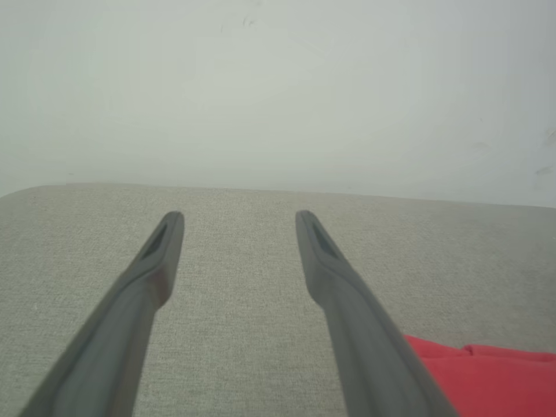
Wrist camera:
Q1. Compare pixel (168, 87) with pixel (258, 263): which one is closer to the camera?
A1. pixel (258, 263)

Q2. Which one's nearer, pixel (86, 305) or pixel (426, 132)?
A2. pixel (86, 305)

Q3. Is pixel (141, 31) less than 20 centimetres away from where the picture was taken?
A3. No

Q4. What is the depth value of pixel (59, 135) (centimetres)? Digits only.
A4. 55.7

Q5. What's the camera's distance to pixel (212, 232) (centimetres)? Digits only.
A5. 35.7

